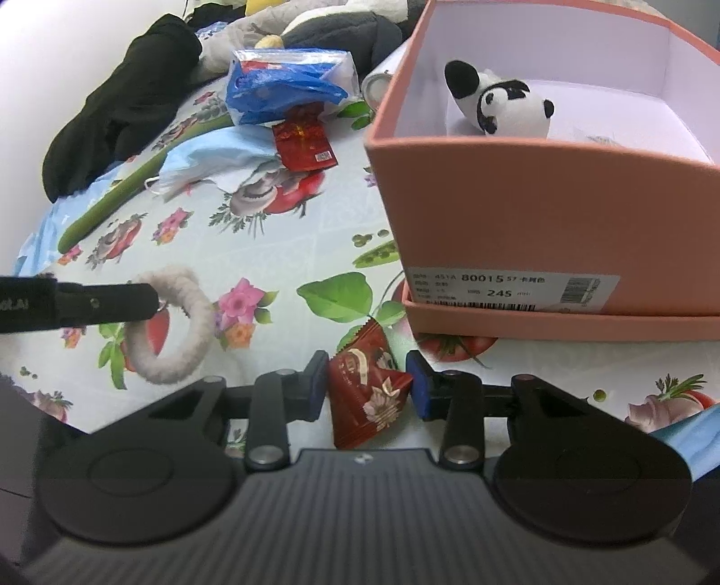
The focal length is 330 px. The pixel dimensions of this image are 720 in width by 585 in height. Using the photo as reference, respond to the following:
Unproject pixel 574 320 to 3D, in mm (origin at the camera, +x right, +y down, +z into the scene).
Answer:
(99, 20, 135)

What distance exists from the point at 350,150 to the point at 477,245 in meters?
0.233

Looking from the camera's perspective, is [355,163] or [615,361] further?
[355,163]

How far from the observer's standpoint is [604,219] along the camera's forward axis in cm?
8.8

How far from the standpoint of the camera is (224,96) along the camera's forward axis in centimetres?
29.3

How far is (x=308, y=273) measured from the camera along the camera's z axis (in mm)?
233

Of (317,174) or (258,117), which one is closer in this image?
(317,174)

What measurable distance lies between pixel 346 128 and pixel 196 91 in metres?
0.540

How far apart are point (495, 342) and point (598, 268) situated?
0.079 m

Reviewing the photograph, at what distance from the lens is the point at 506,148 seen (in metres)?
0.081

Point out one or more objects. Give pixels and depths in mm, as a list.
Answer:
- red snack packet [367,396]: 125 mm
- pink shoebox [495,203]: 97 mm
- black-and-white panda plush [504,104]: 203 mm
- black garment [126,104]: 476 mm

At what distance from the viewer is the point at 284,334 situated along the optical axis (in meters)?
0.210

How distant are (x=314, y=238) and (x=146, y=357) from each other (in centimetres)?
15.0

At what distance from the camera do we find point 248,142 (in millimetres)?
324

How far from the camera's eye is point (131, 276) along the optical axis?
0.970 feet

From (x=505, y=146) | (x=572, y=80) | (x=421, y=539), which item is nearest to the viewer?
(x=421, y=539)

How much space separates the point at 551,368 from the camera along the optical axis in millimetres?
155

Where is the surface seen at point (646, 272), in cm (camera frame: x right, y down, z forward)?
(11.3, -0.2, 9.9)
